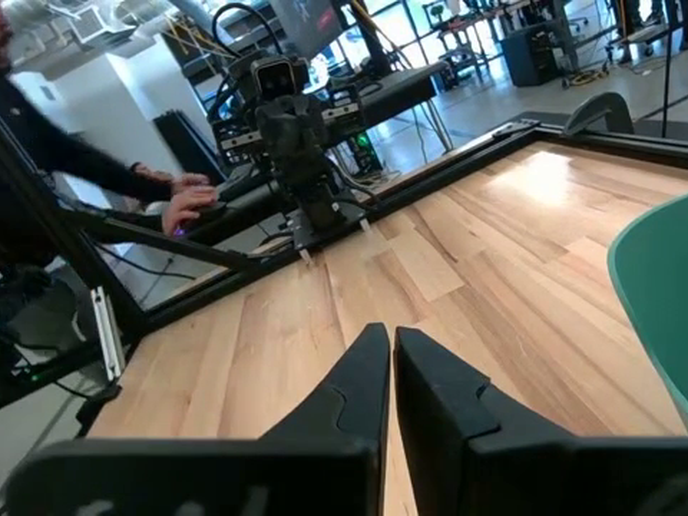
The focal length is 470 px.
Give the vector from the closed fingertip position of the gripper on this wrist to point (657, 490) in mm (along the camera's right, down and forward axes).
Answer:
(13, -1, -73)

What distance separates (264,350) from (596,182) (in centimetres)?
43.0

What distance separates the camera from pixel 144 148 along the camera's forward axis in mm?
5299

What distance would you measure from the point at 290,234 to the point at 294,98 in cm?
34.6

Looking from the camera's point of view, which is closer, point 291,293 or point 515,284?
point 515,284

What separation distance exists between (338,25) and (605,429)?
98.5 cm

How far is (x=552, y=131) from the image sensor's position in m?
0.71

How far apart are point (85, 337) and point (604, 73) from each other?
4.91 m

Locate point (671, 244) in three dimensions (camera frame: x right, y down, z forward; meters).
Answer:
(0.148, -0.006, 0.207)

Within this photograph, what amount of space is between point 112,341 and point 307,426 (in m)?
0.73

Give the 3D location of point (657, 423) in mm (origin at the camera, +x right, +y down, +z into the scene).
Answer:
(174, 92, 252)

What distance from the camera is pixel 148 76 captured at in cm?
510.2

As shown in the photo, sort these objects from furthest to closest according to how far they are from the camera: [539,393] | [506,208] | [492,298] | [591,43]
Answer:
[591,43], [506,208], [492,298], [539,393]

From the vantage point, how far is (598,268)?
0.40 meters

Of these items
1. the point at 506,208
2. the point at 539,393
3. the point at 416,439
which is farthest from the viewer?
the point at 506,208

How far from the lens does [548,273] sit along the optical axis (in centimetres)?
42.0

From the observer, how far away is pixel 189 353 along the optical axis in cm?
62.8

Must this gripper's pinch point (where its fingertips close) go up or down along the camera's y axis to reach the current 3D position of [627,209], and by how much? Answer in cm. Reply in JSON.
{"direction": "up", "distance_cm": 6.7}

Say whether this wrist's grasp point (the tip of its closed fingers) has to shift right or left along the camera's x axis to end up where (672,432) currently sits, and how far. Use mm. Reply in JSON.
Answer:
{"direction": "right", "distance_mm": 165}

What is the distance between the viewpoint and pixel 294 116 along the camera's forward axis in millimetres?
555

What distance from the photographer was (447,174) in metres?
0.75

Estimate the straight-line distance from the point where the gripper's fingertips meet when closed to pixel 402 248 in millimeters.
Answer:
510

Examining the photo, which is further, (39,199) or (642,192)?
(39,199)

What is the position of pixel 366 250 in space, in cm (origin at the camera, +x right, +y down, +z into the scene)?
(3.2, -1.1, 66.5)

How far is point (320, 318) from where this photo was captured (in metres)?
0.54

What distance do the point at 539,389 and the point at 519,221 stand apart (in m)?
0.27

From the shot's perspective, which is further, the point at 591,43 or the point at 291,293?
the point at 591,43
